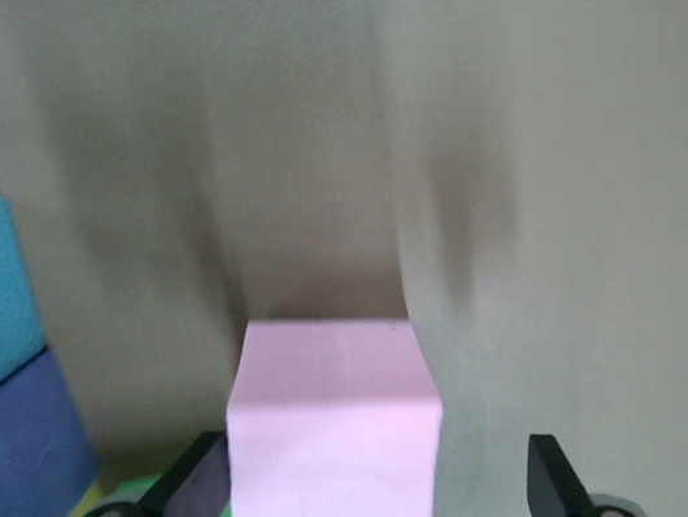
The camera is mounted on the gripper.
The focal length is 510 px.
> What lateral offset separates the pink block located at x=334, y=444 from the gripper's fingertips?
Left by 0.011 m.
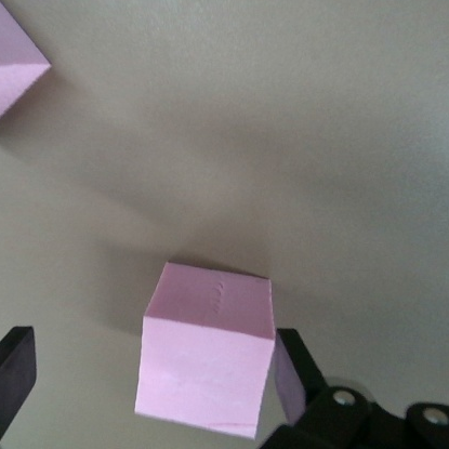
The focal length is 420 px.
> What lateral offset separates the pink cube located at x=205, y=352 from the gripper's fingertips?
Right by 0.022 m.
